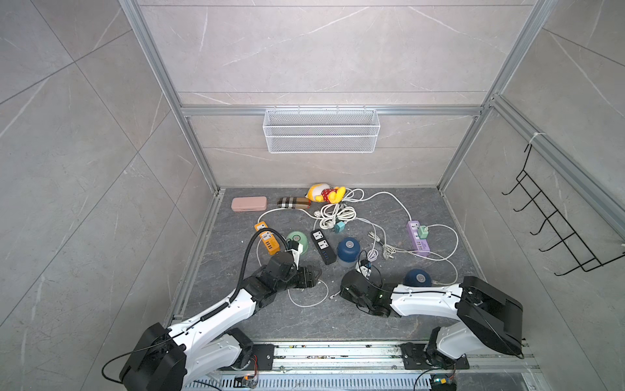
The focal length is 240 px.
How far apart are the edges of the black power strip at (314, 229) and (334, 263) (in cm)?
16.8
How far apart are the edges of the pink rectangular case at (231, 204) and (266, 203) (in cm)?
17.2
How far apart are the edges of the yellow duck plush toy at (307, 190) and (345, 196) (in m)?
0.191
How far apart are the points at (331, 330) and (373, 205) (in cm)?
60.2
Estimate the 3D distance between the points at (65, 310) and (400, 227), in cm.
110.0
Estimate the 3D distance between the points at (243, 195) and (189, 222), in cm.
28.1
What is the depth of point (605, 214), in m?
0.539
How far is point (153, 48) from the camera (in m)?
0.769
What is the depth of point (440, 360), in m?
0.644
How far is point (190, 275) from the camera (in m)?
0.959
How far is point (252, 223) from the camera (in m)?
1.096
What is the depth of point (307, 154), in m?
1.120
